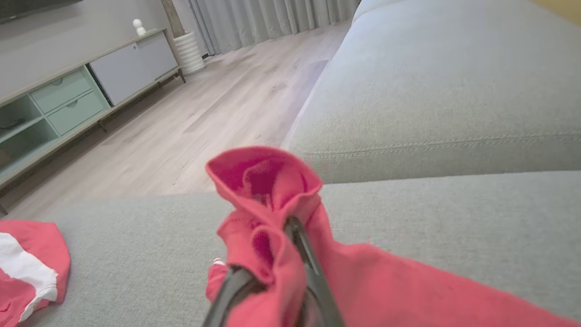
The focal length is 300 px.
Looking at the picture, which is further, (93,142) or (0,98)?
(93,142)

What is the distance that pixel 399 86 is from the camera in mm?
540

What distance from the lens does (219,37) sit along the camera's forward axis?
369.4 cm

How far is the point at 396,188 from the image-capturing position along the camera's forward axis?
309mm

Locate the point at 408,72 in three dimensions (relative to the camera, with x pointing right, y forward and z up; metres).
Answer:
(0.213, 0.575, 0.163)

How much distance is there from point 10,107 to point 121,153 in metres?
0.733

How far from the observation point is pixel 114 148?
1.879 metres

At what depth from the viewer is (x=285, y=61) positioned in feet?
8.187

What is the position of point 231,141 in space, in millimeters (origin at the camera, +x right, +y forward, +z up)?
(-289, 1464, 105)

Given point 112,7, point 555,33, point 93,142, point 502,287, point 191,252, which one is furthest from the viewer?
point 112,7

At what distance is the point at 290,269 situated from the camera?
0.070 metres

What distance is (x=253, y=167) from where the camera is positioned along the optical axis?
0.106 metres

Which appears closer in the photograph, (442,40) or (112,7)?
(442,40)

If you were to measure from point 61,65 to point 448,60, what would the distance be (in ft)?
8.320

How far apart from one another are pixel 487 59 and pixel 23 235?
766 mm

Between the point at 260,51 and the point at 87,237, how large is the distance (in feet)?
10.117

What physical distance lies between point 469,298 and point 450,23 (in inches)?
32.12

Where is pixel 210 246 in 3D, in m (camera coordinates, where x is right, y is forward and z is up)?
(-0.080, 0.286, -0.082)

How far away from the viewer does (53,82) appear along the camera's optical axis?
1.773 m

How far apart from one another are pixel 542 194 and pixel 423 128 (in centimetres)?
20.5

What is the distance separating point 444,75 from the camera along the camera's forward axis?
0.526 metres

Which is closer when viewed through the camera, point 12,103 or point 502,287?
point 502,287

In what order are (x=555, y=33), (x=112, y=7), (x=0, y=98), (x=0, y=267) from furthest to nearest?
(x=112, y=7)
(x=0, y=98)
(x=555, y=33)
(x=0, y=267)
